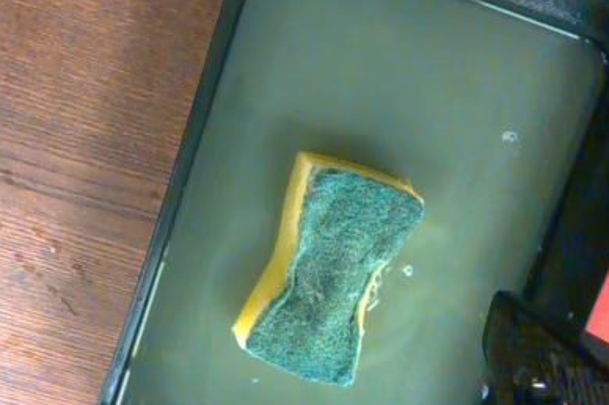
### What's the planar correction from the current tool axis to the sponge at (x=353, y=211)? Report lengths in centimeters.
5.0cm to the right / 4.9cm down

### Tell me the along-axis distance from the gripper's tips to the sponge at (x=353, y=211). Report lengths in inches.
4.4in

